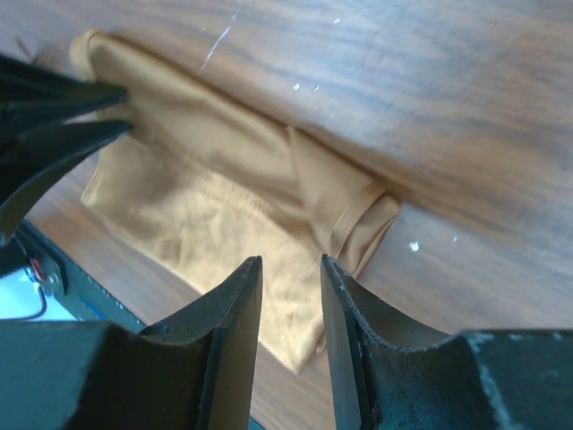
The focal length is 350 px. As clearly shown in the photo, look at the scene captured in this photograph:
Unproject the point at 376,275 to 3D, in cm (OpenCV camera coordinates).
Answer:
(4.9, 3.2, 20.8)

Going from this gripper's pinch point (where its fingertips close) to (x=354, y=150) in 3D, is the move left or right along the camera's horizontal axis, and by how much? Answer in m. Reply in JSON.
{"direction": "right", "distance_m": 0.033}

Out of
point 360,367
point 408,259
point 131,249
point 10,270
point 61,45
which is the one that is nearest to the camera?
point 360,367

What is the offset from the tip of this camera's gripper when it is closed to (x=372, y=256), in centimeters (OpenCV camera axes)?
(4.6, 0.3, 5.2)

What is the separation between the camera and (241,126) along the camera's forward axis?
212 millimetres

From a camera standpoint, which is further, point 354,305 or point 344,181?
point 344,181

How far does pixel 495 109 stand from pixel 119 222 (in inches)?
12.33

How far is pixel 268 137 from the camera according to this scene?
0.667 feet

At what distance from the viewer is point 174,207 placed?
28.7 cm

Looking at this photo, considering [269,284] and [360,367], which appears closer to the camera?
[360,367]

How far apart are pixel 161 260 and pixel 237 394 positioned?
0.26 m

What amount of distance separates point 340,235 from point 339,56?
0.09 meters

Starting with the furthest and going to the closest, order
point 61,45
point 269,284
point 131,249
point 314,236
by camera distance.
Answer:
point 131,249 → point 61,45 → point 269,284 → point 314,236

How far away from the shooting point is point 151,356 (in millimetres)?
43

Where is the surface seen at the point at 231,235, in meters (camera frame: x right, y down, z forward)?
(-0.047, 0.011, 0.264)

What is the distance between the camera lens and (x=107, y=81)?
0.25m

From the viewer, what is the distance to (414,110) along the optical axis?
6.27 inches

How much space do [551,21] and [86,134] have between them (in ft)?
0.89

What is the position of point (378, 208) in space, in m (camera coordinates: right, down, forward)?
(0.042, -0.006, 0.176)

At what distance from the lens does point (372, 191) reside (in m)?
0.17

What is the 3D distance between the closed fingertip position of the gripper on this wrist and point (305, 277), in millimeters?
93

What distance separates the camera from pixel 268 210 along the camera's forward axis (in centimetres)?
23.1

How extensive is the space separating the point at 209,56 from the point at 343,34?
0.09 m

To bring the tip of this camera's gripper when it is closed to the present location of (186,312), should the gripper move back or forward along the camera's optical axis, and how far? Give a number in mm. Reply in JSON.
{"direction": "back", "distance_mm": 63}

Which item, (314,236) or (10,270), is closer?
(314,236)

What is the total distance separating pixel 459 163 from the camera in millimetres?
158

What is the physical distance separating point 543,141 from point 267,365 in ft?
0.88
